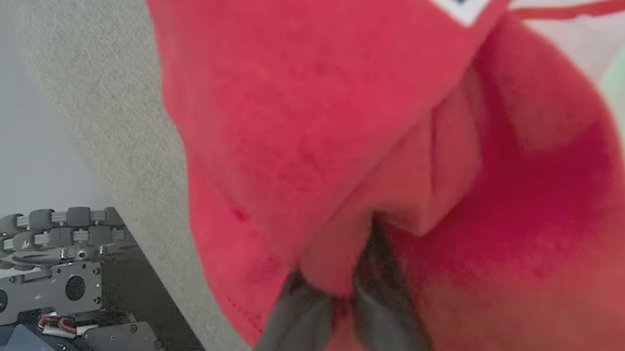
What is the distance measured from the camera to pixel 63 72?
21.2cm

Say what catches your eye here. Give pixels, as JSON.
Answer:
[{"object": "garment", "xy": [335, 67]}]

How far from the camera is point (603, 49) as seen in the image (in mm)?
117

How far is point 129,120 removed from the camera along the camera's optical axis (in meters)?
0.190

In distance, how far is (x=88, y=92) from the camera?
0.664 ft

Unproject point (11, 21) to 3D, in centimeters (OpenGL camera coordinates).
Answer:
(-17.4, 8.9, -23.6)

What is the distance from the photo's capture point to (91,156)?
20.1 centimetres

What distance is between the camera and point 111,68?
19.7 centimetres

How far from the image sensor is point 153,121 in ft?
0.601

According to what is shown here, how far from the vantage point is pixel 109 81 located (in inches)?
7.75
